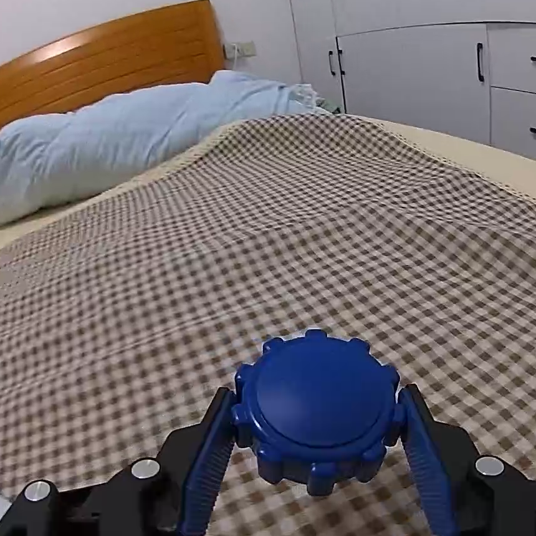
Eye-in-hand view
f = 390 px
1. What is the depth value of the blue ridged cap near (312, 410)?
10.3cm
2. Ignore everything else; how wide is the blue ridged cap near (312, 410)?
4.6cm
